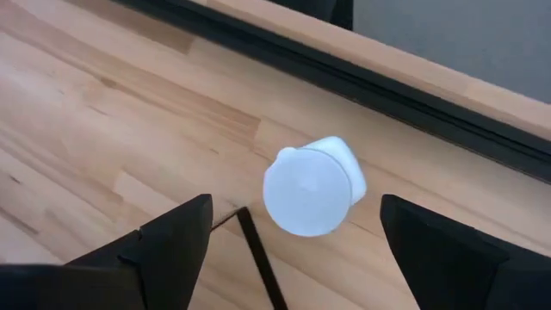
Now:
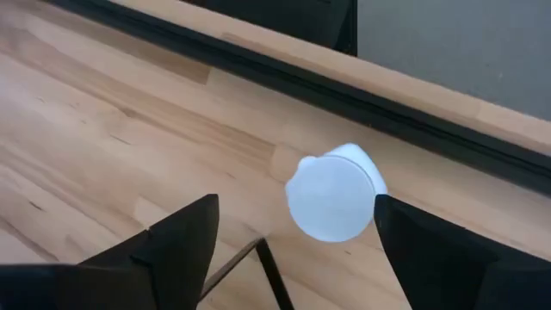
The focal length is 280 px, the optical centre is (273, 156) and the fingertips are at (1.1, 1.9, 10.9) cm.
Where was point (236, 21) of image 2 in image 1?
out of view
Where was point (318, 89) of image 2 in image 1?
[308, 63]
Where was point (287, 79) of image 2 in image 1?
[276, 51]
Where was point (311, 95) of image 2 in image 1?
[299, 68]
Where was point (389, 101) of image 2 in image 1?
[378, 75]
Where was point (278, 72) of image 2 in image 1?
[266, 43]
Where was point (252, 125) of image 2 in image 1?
[236, 98]
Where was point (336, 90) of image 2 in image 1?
[327, 64]
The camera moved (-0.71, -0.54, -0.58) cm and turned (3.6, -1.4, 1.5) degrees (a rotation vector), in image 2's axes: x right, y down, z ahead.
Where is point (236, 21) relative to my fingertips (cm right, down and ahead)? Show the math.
In image 1: out of view, so can't triangulate
Depth by eye ≈ 21.9 cm
Right of the camera = (x − centre x) × depth / focal length = (236 − 273) × 21.9 / 280 = -2.9 cm
Down from the camera = (y − centre y) × depth / focal length = (21 − 156) × 21.9 / 280 = -10.6 cm
From the fingertips = (right, down, depth) − fingertips = (-2.9, -10.6, 21.9) − (1.1, 1.9, 10.9) = (-4.0, -12.5, 11.0) cm
Is that point where the fingertips would close? no
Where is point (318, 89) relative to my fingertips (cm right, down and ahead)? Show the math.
In image 1: (308, 63)
Lens distortion: small
With the camera's turn undone = (308, 63) rotated by (-3.6, 1.4, -1.5) degrees = (312, 81)
Disparity in y = 81 − 89 = -8 px, too small to triangulate
Depth by eye ≈ 18.8 cm
Right of the camera = (x − centre x) × depth / focal length = (318 − 273) × 18.8 / 280 = 3.0 cm
Down from the camera = (y − centre y) × depth / focal length = (89 − 156) × 18.8 / 280 = -4.5 cm
From the fingertips = (right, down, depth) − fingertips = (3.0, -4.5, 18.8) − (1.1, 1.9, 10.9) = (1.9, -6.4, 7.9) cm
Is that point where the fingertips would close? no
